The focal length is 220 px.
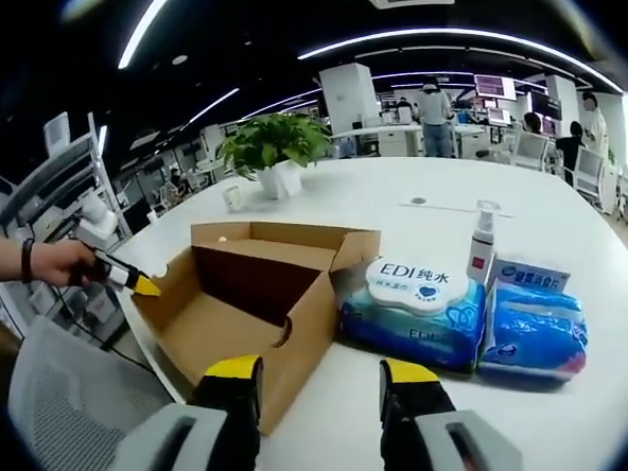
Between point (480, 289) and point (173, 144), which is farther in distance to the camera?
point (173, 144)

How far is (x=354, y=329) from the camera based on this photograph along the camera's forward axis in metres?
0.21

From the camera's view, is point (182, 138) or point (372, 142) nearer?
point (372, 142)

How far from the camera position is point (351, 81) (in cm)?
434.4

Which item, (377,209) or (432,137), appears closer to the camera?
(377,209)

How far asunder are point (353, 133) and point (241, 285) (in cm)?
359.4

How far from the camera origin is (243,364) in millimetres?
89

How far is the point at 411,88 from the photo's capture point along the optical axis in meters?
4.87

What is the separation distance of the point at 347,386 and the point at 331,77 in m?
5.94

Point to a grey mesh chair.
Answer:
[67,406]

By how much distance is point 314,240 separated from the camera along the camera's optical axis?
0.40 metres

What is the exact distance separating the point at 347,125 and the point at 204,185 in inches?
149.08

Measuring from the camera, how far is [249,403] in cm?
6.4

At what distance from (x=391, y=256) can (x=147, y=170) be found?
270.47 inches

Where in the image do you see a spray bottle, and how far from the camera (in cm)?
(485, 246), 19.6 cm

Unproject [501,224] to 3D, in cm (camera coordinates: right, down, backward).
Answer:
(38.3, -3.3, -34.2)

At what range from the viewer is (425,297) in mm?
174

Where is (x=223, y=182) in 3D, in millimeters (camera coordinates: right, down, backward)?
(-717, -426, -1644)

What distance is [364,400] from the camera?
161 mm
